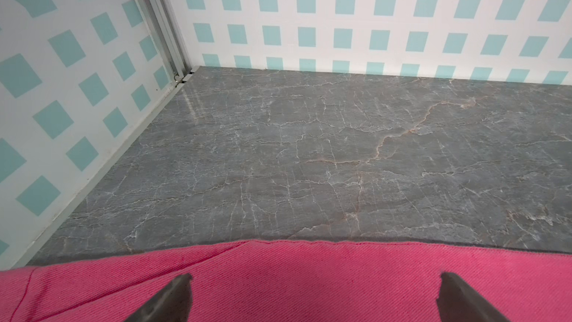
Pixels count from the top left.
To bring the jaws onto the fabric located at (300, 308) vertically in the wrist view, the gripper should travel 0.09 m down.
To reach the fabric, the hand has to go left.
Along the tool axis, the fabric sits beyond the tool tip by 0.05 m.
